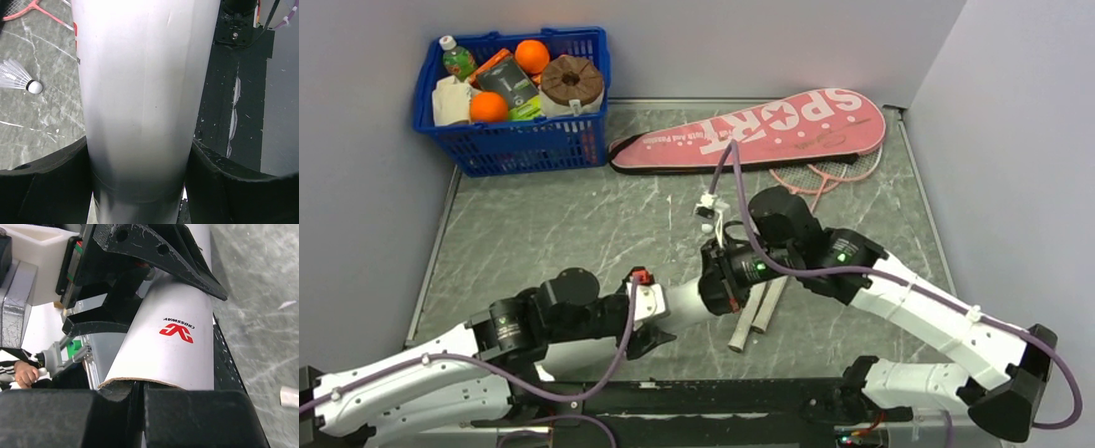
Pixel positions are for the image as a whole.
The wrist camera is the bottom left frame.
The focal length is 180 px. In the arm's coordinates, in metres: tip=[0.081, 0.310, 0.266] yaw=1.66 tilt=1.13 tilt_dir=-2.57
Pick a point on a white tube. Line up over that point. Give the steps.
White tube: at (173, 350)
Where the gripper would land: (250, 350)
Offset right in the image ≈ 0.049 m, ignoring height (the point only appears left of the landing spot because of the viewpoint)
Offset up in the image ≈ 0.008 m
Image right, in the arm's axes = (cos(yaw), sin(yaw)) = (cos(1.66), sin(1.66)) = (-0.089, 0.996)
Image up, in the arm's axes = (-sin(yaw), cos(yaw)) = (-0.996, -0.089)
Move = offset right × image right + offset up × image up = 0.049 × (-0.089, 0.996) + 0.008 × (-0.996, -0.089) = (-0.012, 0.048) m
Target = tip + move = (0.081, 0.310) + (-0.012, 0.048) = (0.069, 0.358) m
Distance to move = √((-0.012)² + 0.048²) = 0.049 m
Lined up before moving (within 0.02 m)? 0.049 ≥ 0.02, so no
